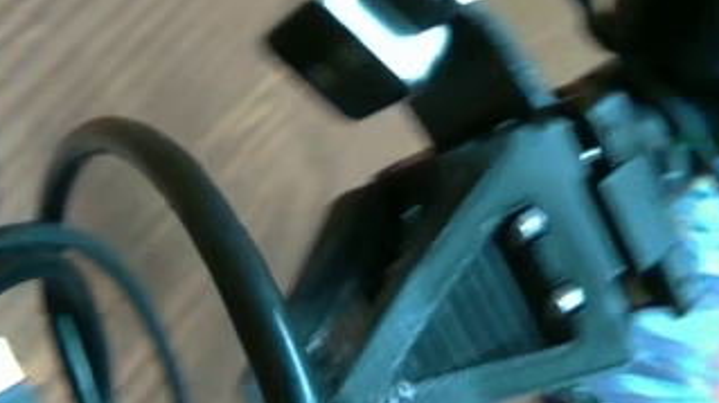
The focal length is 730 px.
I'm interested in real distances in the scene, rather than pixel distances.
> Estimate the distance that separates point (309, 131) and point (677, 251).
Around 281 mm.
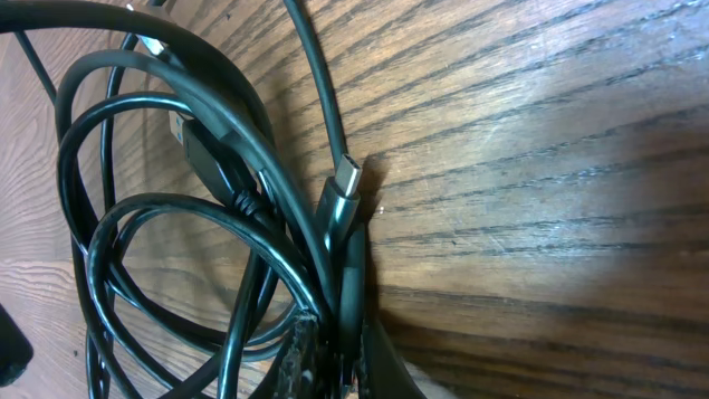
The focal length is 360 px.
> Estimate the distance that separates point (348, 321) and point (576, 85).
Around 69 mm.
